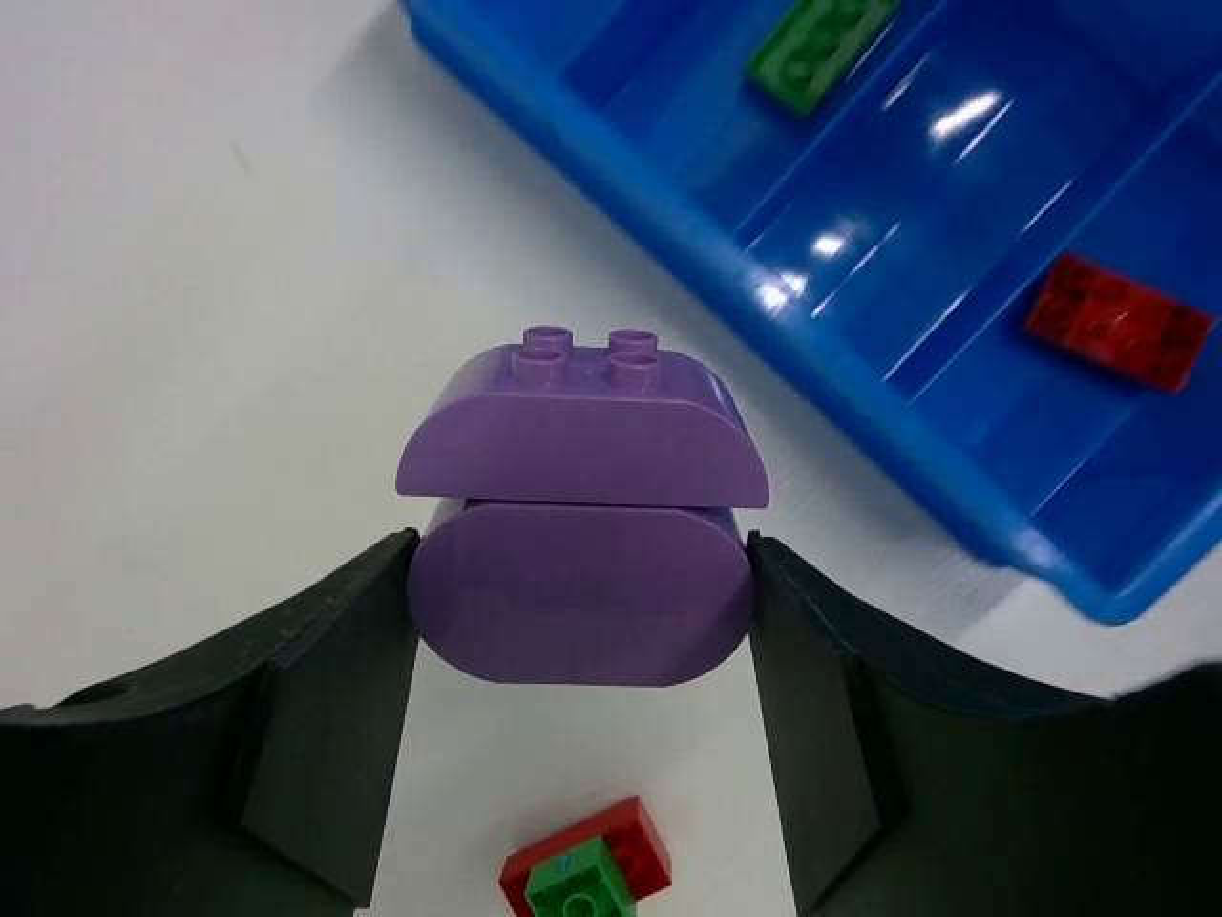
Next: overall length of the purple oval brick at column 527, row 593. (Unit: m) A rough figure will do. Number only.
0.06
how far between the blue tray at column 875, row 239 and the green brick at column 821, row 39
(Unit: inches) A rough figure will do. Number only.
3
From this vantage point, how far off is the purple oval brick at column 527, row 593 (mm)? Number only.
133
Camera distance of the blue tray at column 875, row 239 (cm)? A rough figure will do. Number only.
30
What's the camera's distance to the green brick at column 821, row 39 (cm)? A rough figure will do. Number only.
30
